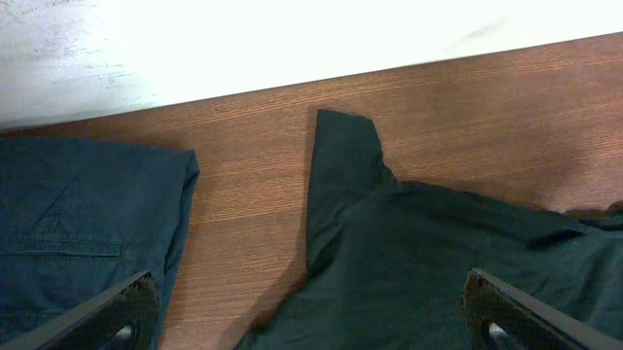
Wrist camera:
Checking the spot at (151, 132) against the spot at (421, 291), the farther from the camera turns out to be the spot at (151, 132).
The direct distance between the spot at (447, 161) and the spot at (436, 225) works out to 0.07 meters.
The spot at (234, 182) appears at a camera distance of 0.36 meters.
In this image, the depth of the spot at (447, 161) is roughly 0.36 meters.
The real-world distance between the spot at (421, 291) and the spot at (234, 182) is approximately 0.24 meters.
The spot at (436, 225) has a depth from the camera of 0.34 meters.
